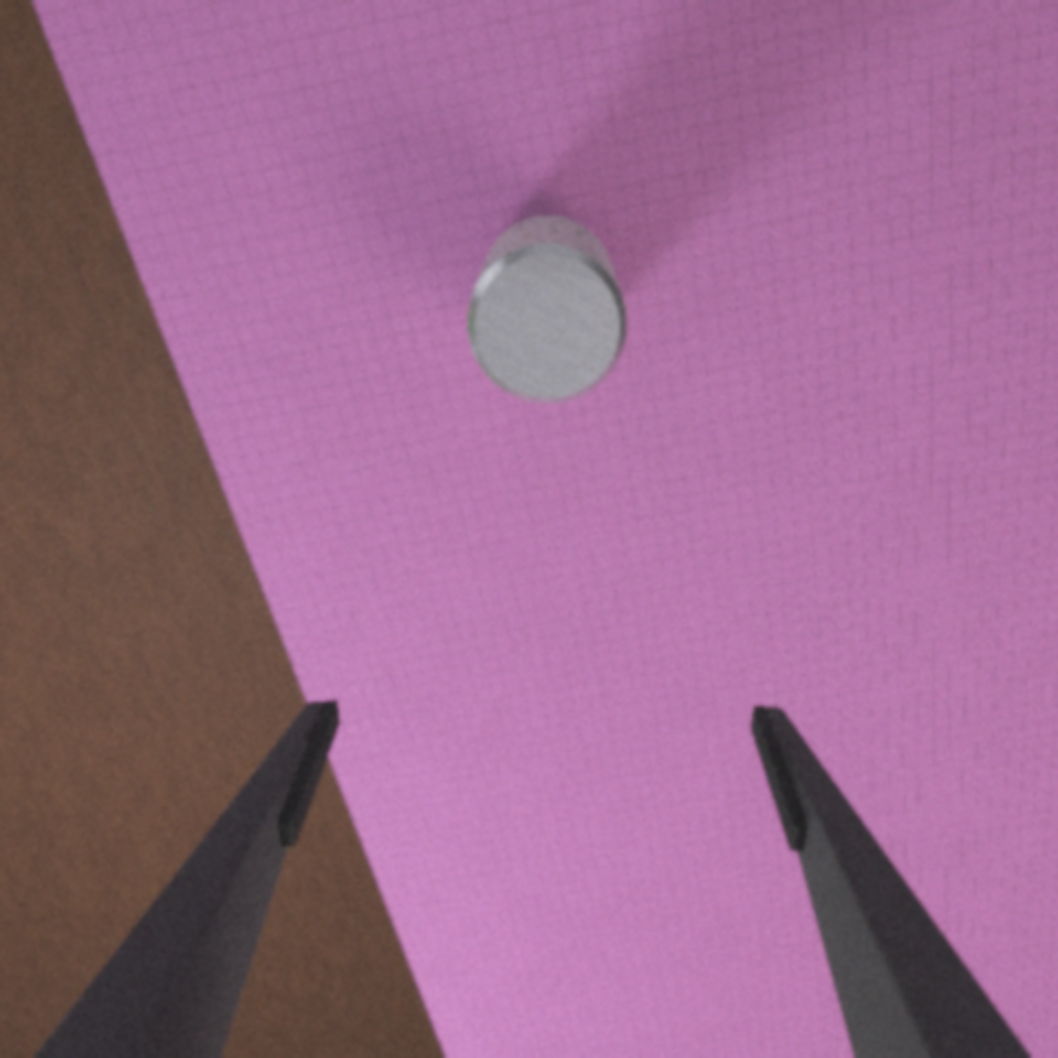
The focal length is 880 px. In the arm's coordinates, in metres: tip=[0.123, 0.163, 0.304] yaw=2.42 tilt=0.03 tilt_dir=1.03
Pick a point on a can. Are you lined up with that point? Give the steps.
Can: at (547, 311)
Going straight down, the gripper lands at: (549, 315)
Offset right in the image ≈ -0.001 m
Offset up in the image ≈ 0.001 m
Image right, in the arm's axes = (cos(yaw), sin(yaw)) = (cos(2.42), sin(2.42)) = (-0.751, 0.661)
Image up, in the arm's axes = (-sin(yaw), cos(yaw)) = (-0.661, -0.751)
Move = offset right × image right + offset up × image up = -0.001 × (-0.751, 0.661) + 0.001 × (-0.661, -0.751) = (0.000, -0.001) m
Goal = tip + move = (0.123, 0.163) + (0.000, -0.001) = (0.123, 0.162) m
Length of the move = √(0.000² + (-0.001)²) = 0.001 m
Lined up (within 0.02 m)? 0.001 < 0.02, so yes
